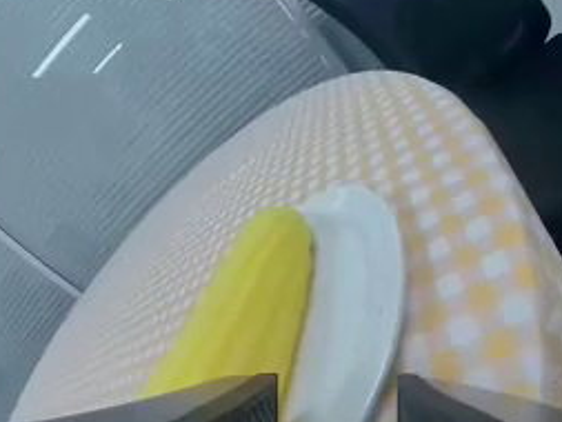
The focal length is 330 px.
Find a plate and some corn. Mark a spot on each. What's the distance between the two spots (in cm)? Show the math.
Plate: pixel (349, 343), depth ≈ 13.6 cm
Corn: pixel (245, 323), depth ≈ 13.4 cm
Difference in the image plane ≈ 4.4 cm
Depth difference = 13.6 − 13.4 = 0.2 cm
Total distance = √(difference in the image plane² + depth difference²) = √(4.4² + 0.2²) = 4.4 cm
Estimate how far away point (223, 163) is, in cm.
57.6
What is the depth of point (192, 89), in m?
0.827
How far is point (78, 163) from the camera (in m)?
0.805
